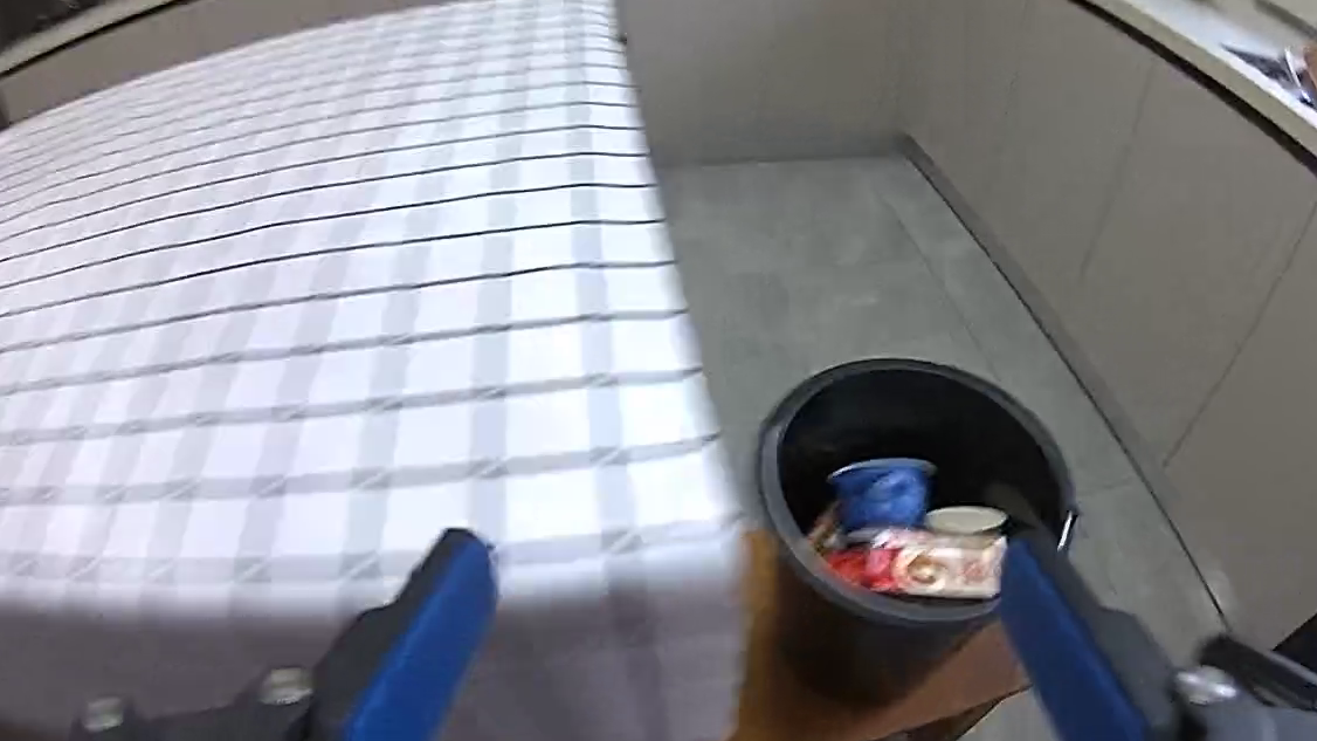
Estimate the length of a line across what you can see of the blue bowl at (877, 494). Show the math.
Actual size ≈ 7.9 cm
Edges: (835, 496), (927, 490)
Size in pixels = √((927 − 835)² + (496 − 490)²) = 92 px
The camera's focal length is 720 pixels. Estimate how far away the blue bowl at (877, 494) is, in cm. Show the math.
Distance = focal length × actual size / size in pixels = 720 × 7.9 / 92 = 61.8 cm
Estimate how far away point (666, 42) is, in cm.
181.5
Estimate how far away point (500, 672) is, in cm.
25.7
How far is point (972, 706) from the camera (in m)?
0.621
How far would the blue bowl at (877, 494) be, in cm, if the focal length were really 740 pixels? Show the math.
Distance = focal length × actual size / size in pixels = 740 × 7.9 / 92 = 63.5 cm
